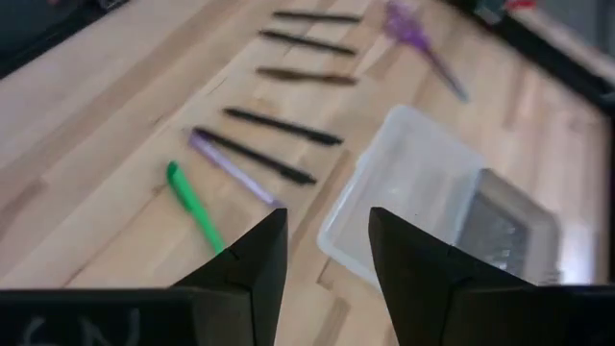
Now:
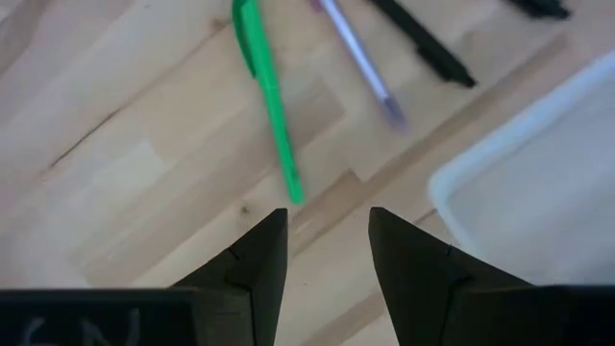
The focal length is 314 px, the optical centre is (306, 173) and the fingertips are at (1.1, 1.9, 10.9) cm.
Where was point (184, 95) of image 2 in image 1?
[140, 237]
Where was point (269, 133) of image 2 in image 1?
[207, 244]
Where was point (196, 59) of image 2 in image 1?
[146, 212]
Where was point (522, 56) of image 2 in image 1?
[332, 163]
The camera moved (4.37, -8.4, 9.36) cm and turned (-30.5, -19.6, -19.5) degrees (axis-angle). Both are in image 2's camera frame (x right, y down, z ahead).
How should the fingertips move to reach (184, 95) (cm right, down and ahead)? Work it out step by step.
Same point in image 1: (140, 237)
Lens distortion: small
Corrected for the turn = (140, 237) rotated by (30.5, 19.6, 19.5) degrees = (271, 29)
Disparity in x = 271 - 184 = 87 px
Pixels from centre = 271 - 306 = -35 px
Depth = (focal length * move right - pixels from centre * move ahead) / disparity = (314 * 4.37 - (-35) * 9.36) / 87 = (1372.18 - (-327.6)) / 87 = 1699.78 / 87 = 19.5 cm
Right of the camera = (x - centre x) * depth / focal length = (184 - 306) * 19.5 / 314 = -7.6 cm
Down from the camera = (y - centre y) * depth / focal length = (95 - 173) * 19.5 / 314 = -4.8 cm
Offset = (right, down, depth) - fingertips = (-7.6, -4.8, 19.5) - (1.1, 1.9, 10.9) = (-8.7, -6.7, 8.6) cm
Between the fingers? no
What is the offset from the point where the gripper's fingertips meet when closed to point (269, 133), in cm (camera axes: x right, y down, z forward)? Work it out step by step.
Same point in image 1: (207, 244)
Lens distortion: small
Corrected for the turn = (207, 244) rotated by (30.5, 19.6, 19.5) degrees = (328, 56)
Disparity in y = 56 - 133 = -77 px
Pixels from centre = 56 - 173 = -117 px
Depth = (focal length * move down - pixels from centre * move ahead) / disparity = (314 * (-8.4) - (-117) * 9.36) / (-77) = (-2637.6 - (-1095.12)) / (-77) = -1542.48 / (-77) = 20.0 cm
Right of the camera = (x - centre x) * depth / focal length = (269 - 306) * 20.0 / 314 = -2.4 cm
Down from the camera = (y - centre y) * depth / focal length = (133 - 173) * 20.0 / 314 = -2.5 cm
Offset = (right, down, depth) - fingertips = (-2.4, -2.5, 20.0) - (1.1, 1.9, 10.9) = (-3.5, -4.4, 9.1) cm
Between the fingers? no
